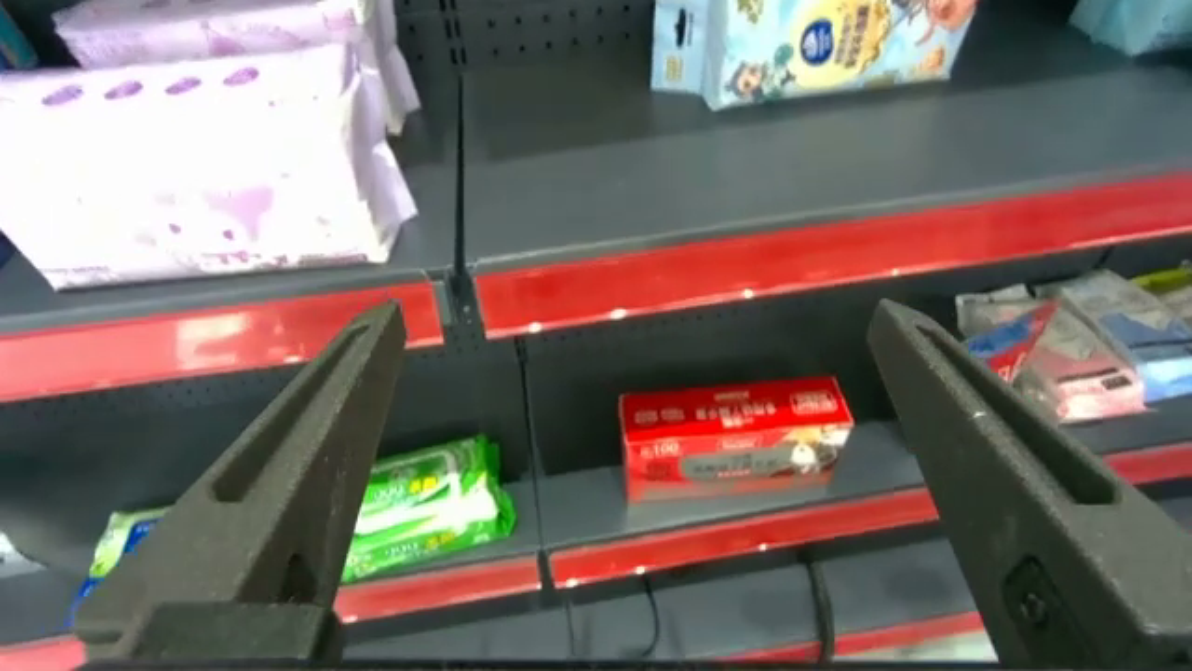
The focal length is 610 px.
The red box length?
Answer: 240 mm
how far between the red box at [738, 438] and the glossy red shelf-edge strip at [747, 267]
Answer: 294 mm
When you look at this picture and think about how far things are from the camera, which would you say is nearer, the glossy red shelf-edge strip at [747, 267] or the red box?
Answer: the glossy red shelf-edge strip
